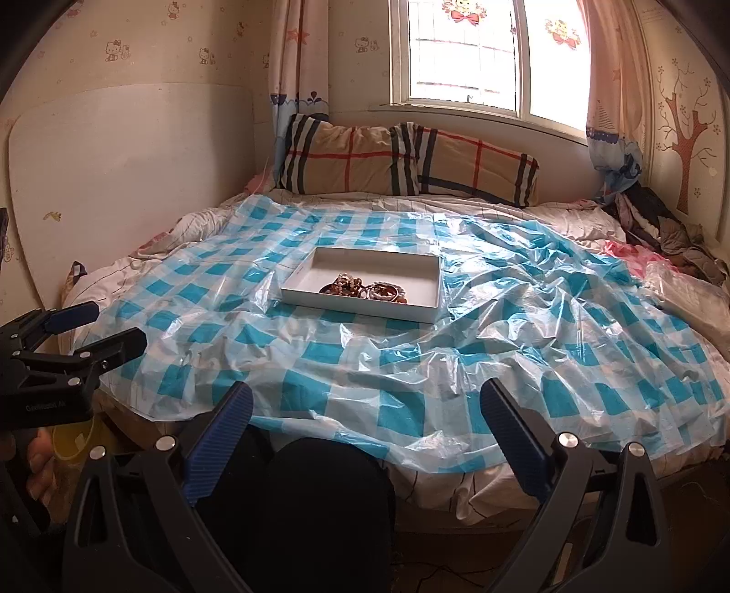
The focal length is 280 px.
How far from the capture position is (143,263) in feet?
2.052

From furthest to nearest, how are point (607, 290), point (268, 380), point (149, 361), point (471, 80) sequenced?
point (471, 80) > point (607, 290) > point (149, 361) > point (268, 380)

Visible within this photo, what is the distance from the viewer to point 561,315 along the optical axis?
43.4 cm

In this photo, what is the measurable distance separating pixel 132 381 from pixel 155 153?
2.970 ft

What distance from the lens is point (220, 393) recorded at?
12.52 inches

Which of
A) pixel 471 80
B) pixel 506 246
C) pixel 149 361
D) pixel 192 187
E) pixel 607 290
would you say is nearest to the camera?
pixel 149 361

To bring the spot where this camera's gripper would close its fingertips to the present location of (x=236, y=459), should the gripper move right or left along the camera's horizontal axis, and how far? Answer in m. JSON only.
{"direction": "left", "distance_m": 0.129}

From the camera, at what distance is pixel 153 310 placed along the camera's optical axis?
0.445m

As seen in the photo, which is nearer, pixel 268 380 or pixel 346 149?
pixel 268 380

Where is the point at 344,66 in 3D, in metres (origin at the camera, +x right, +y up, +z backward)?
(-0.114, 1.205, -1.027)

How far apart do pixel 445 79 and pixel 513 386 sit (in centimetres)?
159.5

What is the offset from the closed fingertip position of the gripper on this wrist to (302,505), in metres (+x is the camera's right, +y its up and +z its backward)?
(-0.057, -0.136, -0.063)

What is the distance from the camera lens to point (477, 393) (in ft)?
1.035

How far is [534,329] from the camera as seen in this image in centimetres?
42.1

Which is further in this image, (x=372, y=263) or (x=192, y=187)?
(x=192, y=187)

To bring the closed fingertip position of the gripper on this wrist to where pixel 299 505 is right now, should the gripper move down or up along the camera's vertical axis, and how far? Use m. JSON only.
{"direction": "down", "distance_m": 0.136}

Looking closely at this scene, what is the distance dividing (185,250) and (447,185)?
104.3 centimetres

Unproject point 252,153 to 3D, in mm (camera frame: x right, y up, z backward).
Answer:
(-647, 864, -1326)

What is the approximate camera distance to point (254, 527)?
175mm

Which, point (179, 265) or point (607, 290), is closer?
point (607, 290)

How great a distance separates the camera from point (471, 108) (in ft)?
3.708

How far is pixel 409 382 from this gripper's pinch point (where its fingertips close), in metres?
0.217

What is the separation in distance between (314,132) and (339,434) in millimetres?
1256

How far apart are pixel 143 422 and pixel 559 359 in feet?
2.191

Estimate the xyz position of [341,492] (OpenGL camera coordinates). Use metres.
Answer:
(-0.022, -0.162, -0.204)

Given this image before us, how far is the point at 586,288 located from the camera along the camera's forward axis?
484 millimetres

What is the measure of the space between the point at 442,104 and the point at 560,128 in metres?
0.667
